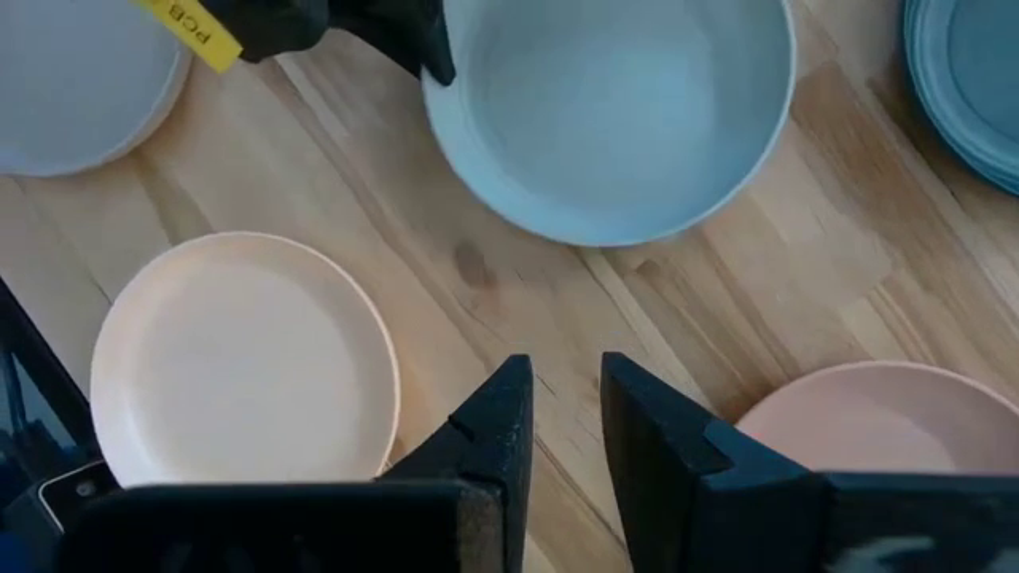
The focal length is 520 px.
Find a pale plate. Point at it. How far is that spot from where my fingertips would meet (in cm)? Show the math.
Where the fingertips would meet: pixel (568, 375), depth ≈ 10.9 cm
Pale plate: pixel (245, 390), depth ≈ 31.7 cm
Ahead = object depth − fingertip depth = 31.7 − 10.9 = 20.8 cm
Right of the fingertips ≈ -17.9 cm
Down from the fingertips ≈ 4.5 cm
Distance = √(ahead² + right² + down²) = √(20.8² + (-17.9)² + 4.5²) = 27.8 cm
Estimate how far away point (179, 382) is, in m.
0.320
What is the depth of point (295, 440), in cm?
31.4
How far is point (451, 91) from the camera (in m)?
0.296
